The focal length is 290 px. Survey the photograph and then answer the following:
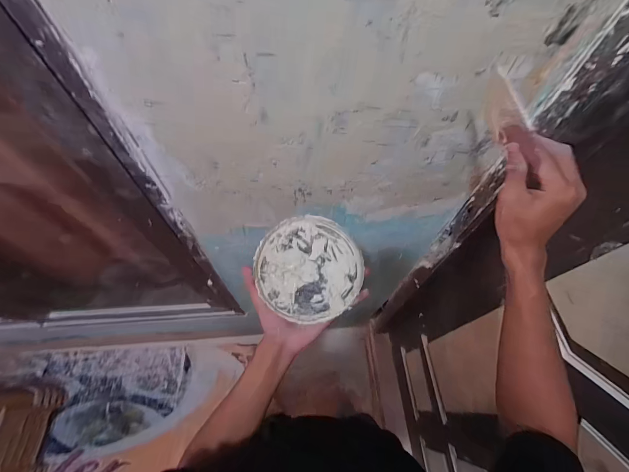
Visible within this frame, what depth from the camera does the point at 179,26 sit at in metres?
0.296

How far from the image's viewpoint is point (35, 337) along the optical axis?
115.6 centimetres

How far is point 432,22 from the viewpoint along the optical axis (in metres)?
0.307

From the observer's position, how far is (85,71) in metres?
0.328

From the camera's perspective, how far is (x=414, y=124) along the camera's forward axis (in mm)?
422

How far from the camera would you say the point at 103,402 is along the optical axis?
4.230ft

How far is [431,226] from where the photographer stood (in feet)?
2.176

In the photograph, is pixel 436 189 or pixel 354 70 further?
pixel 436 189

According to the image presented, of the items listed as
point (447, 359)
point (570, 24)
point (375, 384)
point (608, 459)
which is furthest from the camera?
point (375, 384)

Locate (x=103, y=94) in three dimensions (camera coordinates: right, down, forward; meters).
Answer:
(-0.253, -0.169, 0.351)

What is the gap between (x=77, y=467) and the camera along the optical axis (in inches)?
45.52

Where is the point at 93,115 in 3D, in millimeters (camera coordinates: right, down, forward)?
(-284, -154, 377)

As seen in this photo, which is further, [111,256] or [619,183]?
[111,256]

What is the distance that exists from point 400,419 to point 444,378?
486mm

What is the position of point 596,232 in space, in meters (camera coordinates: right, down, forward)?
(0.412, -0.005, 0.429)

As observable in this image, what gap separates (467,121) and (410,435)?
4.200 feet

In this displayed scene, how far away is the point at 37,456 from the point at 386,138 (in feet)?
5.498

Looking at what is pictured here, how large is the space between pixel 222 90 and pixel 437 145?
323 millimetres

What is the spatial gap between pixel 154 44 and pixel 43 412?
5.003 feet

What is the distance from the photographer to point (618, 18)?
304mm

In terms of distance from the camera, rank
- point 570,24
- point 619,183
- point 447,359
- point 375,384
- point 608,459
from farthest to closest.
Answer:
point 375,384 > point 447,359 > point 608,459 > point 619,183 > point 570,24

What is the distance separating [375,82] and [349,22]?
76 millimetres

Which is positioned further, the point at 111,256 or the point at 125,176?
the point at 111,256
